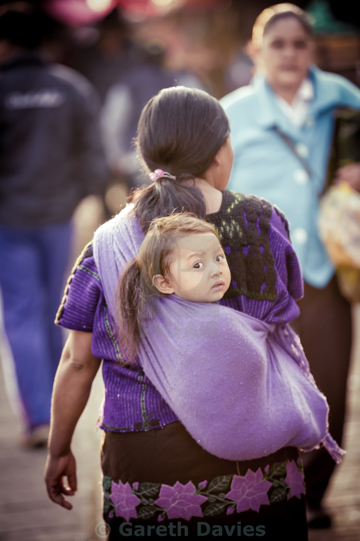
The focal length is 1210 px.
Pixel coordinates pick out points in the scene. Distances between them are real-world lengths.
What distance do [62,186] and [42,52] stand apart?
2.78 feet

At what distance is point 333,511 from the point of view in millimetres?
5684

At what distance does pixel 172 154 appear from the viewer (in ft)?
10.4

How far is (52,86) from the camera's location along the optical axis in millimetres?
7539

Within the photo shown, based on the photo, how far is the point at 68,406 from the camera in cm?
350

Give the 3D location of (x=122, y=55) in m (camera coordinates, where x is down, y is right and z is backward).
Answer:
(-3.08, -0.82, -17.33)

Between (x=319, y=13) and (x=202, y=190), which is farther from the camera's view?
(x=319, y=13)

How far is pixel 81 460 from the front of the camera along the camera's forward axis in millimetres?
6719

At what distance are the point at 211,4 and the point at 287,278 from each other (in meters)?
15.7

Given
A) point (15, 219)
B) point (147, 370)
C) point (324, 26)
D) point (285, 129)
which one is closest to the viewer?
point (147, 370)

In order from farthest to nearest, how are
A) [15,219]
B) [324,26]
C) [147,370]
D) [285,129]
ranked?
[324,26] > [15,219] > [285,129] > [147,370]

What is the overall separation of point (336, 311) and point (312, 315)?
14cm

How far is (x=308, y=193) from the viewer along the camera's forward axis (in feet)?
17.3

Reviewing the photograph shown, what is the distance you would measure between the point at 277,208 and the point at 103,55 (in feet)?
49.4

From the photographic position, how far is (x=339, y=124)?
18.1 ft

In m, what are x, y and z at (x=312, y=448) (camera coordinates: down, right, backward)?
(0.51, 0.38, -3.44)

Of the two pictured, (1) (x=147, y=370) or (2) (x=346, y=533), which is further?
(2) (x=346, y=533)

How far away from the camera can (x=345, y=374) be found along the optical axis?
564cm

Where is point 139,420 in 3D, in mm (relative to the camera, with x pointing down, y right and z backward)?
(396, -106, -3193)

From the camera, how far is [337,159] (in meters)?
5.57

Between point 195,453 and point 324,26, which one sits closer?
point 195,453

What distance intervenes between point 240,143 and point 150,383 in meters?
2.22

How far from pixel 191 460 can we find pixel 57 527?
8.17 feet
